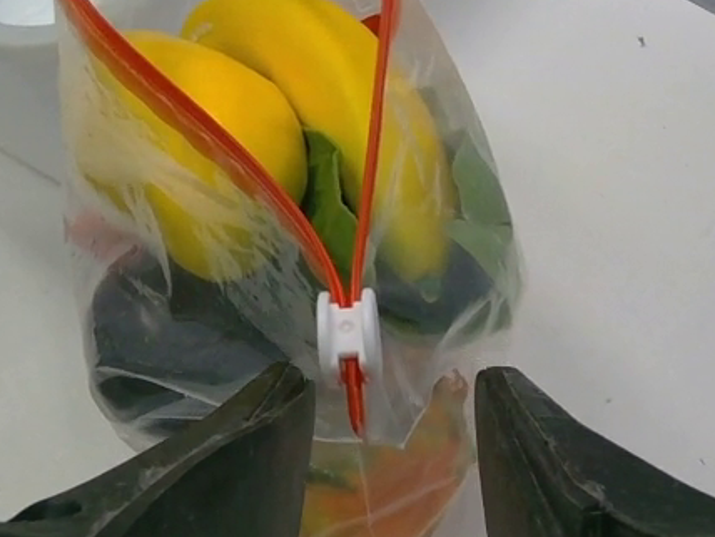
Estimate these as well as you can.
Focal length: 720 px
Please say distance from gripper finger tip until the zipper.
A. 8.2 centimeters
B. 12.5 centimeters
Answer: A. 8.2 centimeters
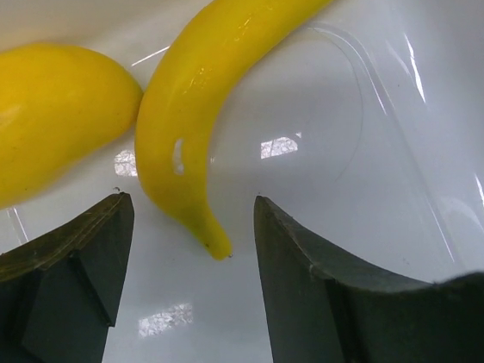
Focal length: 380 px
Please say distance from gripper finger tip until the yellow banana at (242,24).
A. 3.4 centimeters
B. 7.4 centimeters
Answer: B. 7.4 centimeters
